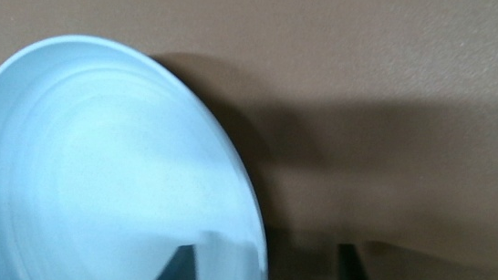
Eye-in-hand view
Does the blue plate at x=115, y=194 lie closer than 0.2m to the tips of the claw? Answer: yes
